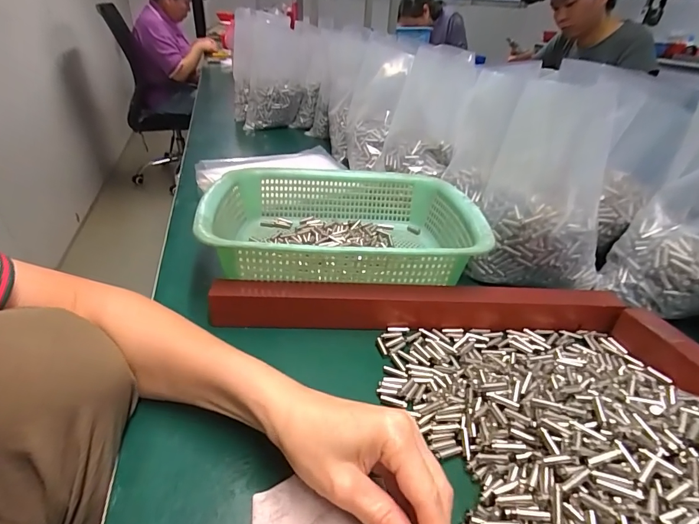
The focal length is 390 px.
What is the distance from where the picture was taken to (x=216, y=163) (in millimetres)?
640

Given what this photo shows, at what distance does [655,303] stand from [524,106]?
0.26m

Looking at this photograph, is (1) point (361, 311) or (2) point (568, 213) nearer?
(1) point (361, 311)

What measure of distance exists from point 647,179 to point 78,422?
2.069ft

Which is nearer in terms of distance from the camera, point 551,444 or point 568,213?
point 551,444

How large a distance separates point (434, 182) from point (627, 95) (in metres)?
0.22

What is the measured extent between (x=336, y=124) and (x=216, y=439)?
0.68 metres

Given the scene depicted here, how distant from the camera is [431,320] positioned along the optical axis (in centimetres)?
38.7

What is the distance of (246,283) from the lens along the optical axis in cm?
36.4

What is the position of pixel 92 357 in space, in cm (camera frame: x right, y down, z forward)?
(-14.7, 5.4, 21.9)

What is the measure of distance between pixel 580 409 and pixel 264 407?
8.21 inches

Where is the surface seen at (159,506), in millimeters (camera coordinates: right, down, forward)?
(-114, 146, 228)

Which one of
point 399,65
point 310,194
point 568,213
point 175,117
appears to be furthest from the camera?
point 175,117

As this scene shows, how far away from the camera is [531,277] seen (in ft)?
1.43

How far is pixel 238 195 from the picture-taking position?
19.95 inches

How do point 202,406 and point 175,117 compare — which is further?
point 175,117

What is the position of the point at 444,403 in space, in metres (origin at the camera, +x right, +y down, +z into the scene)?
(0.073, 0.108, 0.297)

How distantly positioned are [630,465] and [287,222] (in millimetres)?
437

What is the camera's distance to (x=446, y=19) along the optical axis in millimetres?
2206

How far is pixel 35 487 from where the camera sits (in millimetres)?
193

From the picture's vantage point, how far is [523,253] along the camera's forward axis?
421 millimetres

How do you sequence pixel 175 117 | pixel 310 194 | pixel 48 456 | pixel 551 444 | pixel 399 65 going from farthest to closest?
pixel 175 117 > pixel 399 65 > pixel 310 194 > pixel 551 444 > pixel 48 456

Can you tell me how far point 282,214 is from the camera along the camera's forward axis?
54.4 cm
